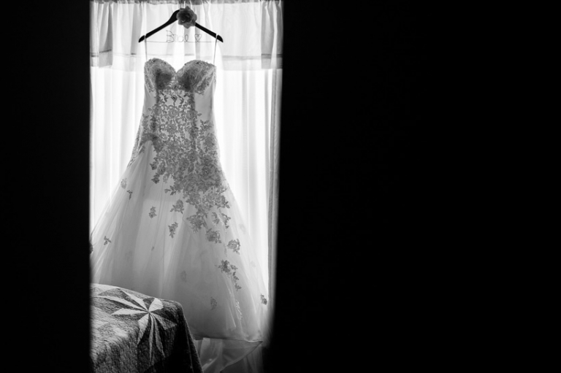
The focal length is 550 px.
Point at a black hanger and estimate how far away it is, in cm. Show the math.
Position in the image: (174, 20)
Endpoints: (142, 35), (221, 36)
Size in the image = sqrt((221 - 142)^2 + (36 - 35)^2) = 79 px
True size: about 41.0 cm
Distance = focal length * true size / size in the image = 550 * 41.0 / 79 = 285.4 cm
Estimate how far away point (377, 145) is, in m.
1.387
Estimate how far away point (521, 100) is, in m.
1.379
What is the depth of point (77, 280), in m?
1.250
